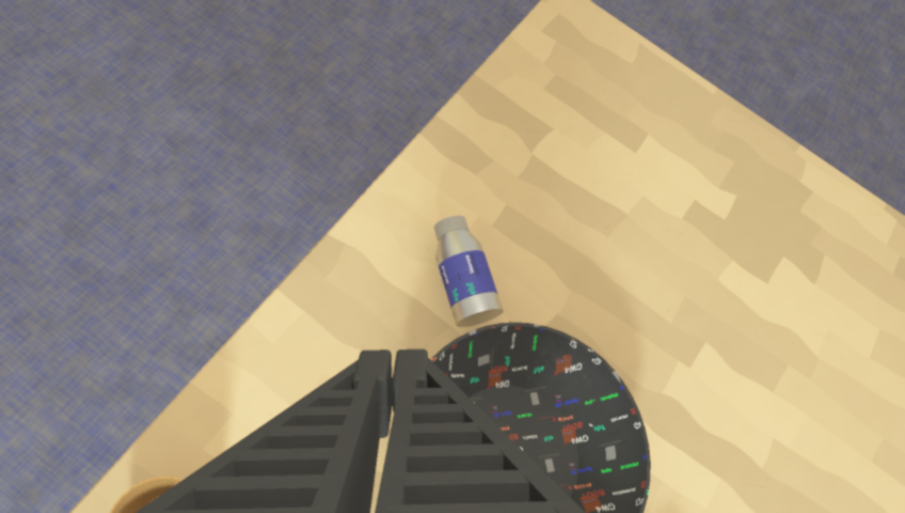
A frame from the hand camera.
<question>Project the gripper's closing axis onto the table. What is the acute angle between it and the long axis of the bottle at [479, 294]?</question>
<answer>74 deg</answer>
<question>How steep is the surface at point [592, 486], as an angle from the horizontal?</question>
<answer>44 deg</answer>
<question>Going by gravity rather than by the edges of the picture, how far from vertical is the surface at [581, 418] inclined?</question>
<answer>46 deg</answer>
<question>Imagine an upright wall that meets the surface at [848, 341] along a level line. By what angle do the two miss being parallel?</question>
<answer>90 deg</answer>
